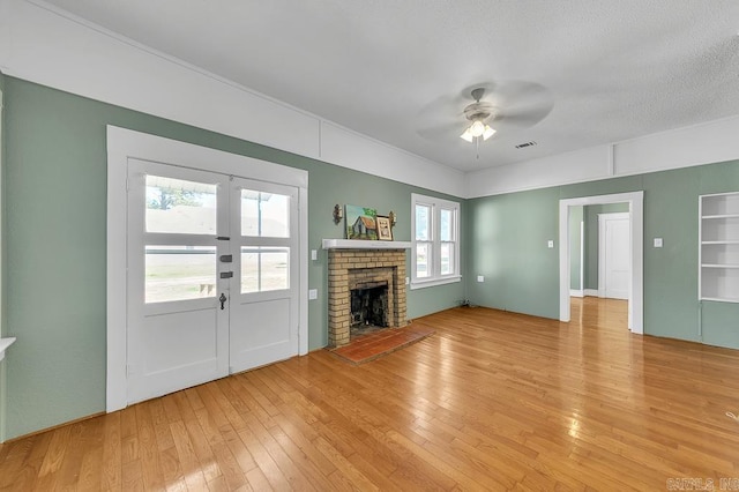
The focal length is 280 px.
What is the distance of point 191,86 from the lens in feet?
8.88

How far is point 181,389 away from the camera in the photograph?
2.62 meters

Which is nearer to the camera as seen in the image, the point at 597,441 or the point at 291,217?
the point at 597,441

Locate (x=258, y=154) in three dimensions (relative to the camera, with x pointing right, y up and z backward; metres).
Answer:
(-1.24, 1.03, -3.16)

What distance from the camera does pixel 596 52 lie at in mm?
2406

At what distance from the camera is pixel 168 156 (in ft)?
8.38

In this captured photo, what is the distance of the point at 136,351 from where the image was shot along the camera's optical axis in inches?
94.3

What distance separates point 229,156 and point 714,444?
4.51 metres

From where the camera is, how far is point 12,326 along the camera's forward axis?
195 cm

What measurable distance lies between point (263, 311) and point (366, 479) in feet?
6.69

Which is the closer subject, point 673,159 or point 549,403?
point 549,403

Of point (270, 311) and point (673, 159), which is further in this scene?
point (673, 159)

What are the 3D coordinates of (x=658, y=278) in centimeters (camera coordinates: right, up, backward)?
(433, -49, -423)

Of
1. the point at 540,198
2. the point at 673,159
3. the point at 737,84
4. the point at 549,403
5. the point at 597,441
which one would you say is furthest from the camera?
the point at 540,198

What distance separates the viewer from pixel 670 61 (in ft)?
8.30

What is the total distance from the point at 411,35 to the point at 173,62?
7.09ft

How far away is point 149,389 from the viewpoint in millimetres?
2453

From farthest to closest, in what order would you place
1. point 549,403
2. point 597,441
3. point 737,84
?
point 737,84 → point 549,403 → point 597,441

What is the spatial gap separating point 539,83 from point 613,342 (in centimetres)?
363

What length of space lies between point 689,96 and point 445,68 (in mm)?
2886

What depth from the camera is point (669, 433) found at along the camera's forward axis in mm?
2014

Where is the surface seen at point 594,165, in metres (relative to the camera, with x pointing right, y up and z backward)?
(3.77, 1.35, -4.75)

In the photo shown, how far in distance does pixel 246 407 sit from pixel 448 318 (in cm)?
387
